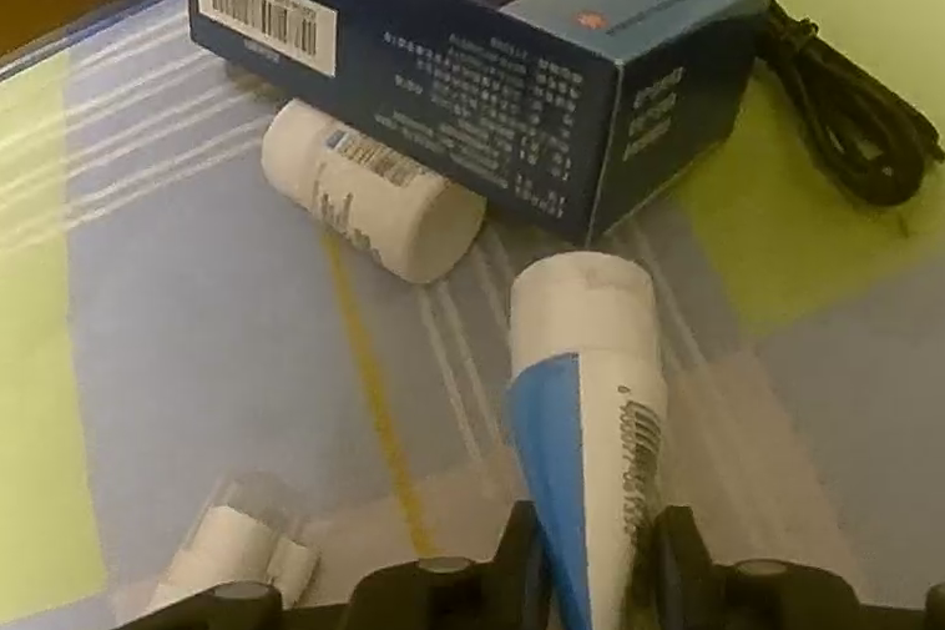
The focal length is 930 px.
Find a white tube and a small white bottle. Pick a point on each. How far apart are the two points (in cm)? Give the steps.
White tube: at (587, 394), depth: about 14.8 cm
Small white bottle: at (415, 221), depth: about 18.2 cm
Offset in the image plane: about 4.7 cm
Depth offset = 18.2 - 14.8 = 3.4 cm
Total distance = sqrt(offset in the image plane^2 + depth offset^2) = sqrt(4.7^2 + 3.4^2) = 5.8 cm
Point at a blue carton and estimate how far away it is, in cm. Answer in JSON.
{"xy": [554, 58], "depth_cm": 15.2}
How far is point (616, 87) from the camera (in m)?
0.15
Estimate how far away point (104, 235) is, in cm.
21.6
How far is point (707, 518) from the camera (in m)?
0.18
